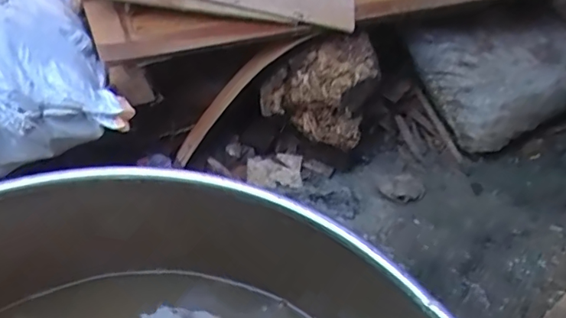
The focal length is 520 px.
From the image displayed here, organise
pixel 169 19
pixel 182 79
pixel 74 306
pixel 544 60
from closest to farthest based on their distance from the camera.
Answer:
pixel 74 306 → pixel 169 19 → pixel 182 79 → pixel 544 60

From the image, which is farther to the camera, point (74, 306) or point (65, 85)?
point (65, 85)

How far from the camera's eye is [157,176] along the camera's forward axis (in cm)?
59.7

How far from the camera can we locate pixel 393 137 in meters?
1.672

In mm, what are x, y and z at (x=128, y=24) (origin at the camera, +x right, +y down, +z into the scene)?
(-369, -321, 1253)

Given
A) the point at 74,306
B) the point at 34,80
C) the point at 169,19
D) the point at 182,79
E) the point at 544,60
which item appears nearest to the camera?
the point at 74,306

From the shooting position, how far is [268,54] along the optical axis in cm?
134.3

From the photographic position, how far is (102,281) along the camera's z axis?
723mm

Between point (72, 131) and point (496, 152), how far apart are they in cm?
124.4

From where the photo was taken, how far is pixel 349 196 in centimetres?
156.8

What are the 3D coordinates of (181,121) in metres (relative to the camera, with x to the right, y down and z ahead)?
(-0.291, -0.106, 1.504)

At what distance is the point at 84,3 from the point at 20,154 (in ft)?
1.314

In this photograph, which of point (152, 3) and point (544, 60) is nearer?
point (152, 3)

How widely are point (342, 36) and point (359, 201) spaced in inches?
19.96

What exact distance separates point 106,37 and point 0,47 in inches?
9.08

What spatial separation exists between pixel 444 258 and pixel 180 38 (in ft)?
3.058

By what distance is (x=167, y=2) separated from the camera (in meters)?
1.283

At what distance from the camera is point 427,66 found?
5.121 feet

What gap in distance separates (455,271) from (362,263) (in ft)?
3.309

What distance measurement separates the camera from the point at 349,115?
1.420 m

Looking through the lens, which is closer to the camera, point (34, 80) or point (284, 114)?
point (34, 80)

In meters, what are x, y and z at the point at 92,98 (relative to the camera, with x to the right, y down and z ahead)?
(-0.441, -0.141, 1.216)

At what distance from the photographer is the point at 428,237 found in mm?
1487
